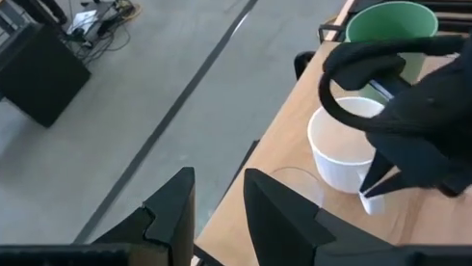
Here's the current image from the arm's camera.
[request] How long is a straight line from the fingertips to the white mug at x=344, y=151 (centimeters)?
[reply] 31.1
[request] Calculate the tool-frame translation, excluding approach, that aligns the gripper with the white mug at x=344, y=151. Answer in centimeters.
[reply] 17.0 right / 9.9 down
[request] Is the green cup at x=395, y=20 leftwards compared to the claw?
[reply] No.
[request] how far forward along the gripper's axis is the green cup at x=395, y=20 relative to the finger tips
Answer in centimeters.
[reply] 29.9
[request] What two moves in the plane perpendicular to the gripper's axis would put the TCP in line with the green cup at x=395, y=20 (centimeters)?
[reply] 23.6 right / 4.8 up
